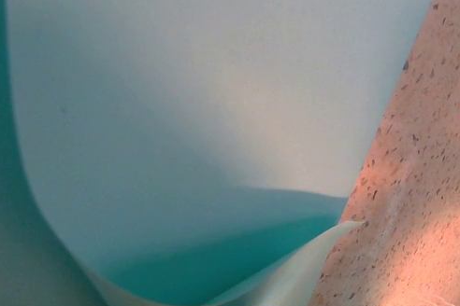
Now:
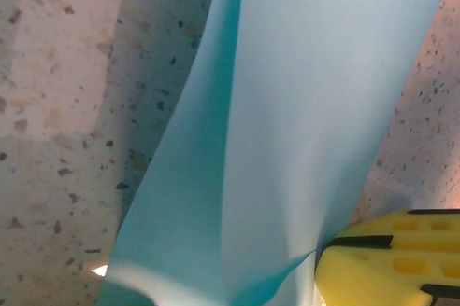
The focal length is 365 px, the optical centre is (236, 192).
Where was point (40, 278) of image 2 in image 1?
out of view
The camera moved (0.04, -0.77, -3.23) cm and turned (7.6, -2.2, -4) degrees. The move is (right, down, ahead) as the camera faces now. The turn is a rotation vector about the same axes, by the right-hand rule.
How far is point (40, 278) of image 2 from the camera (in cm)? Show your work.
Match in image 1: out of view, so can't triangulate
Estimated depth ≈ 7.1 cm
